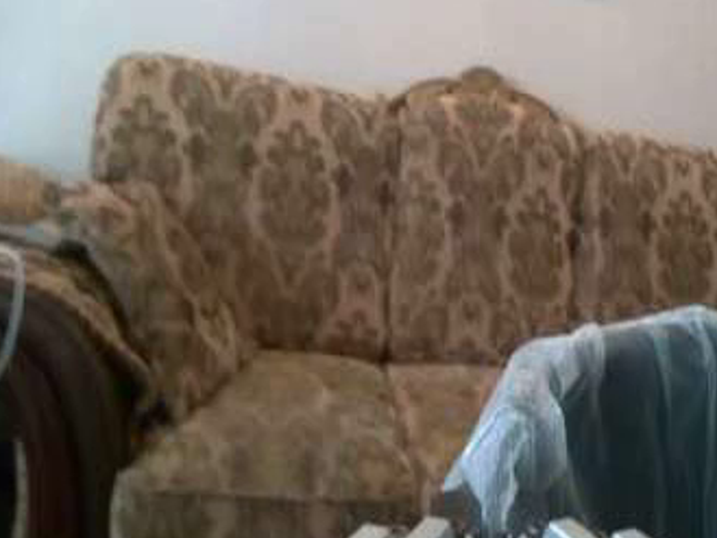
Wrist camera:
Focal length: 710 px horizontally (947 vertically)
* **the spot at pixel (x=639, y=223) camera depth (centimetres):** 196.4
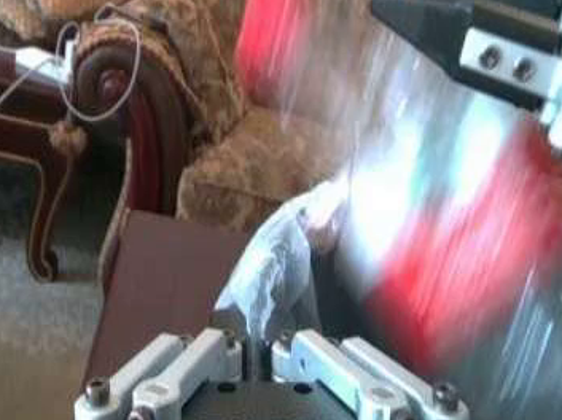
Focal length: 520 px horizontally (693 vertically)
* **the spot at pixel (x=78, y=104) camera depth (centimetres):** 136.6
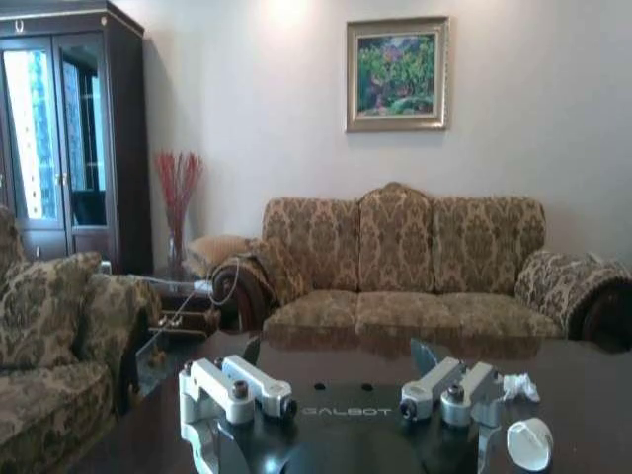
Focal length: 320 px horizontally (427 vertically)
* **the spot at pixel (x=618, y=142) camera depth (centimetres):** 241.6
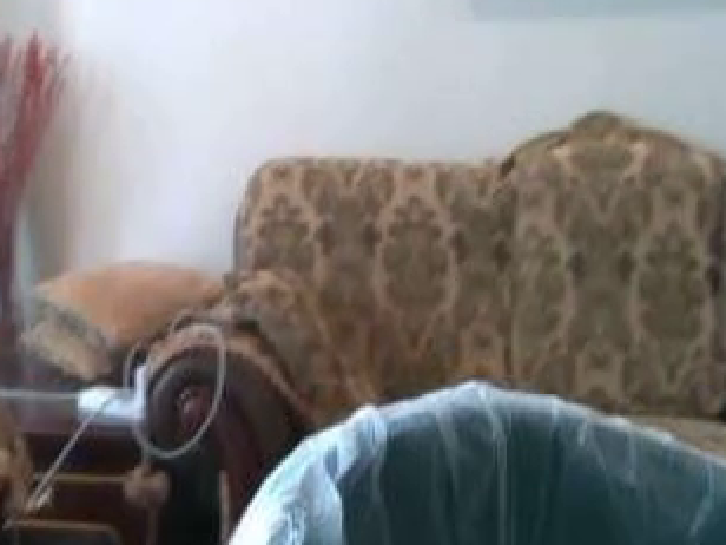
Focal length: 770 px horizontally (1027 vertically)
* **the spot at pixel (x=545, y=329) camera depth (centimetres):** 221.5
